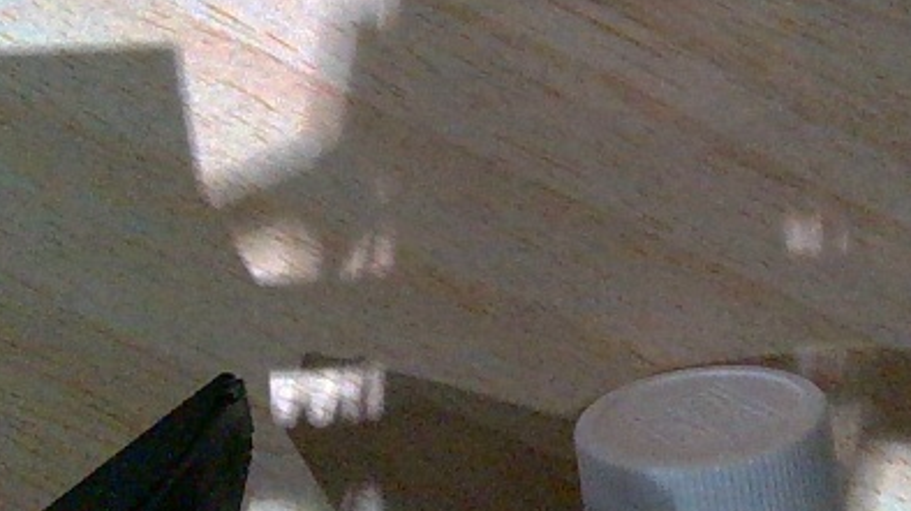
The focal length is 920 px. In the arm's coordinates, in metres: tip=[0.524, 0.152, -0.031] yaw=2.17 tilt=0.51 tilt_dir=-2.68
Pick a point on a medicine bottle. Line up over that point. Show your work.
Medicine bottle: at (708, 482)
Where the gripper would land: (612, 406)
Offset right in the image ~ 0.008 m
Offset up in the image ~ -0.004 m
Image right, in the arm's axes = (cos(yaw), sin(yaw)) = (cos(2.17), sin(2.17)) = (-0.564, 0.826)
Image up, in the arm's axes = (-sin(yaw), cos(yaw)) = (-0.826, -0.564)
Move = offset right * image right + offset up * image up = 0.008 * (-0.564, 0.826) + (-0.004) * (-0.826, -0.564) = (-0.001, 0.009) m
Goal = tip + move = (0.524, 0.152) + (-0.001, 0.009) = (0.523, 0.161) m
Length of the move = sqrt((-0.001)**2 + 0.009**2) = 0.009 m
Lined up already (within 0.02 m)? 0.009 < 0.02, so yes
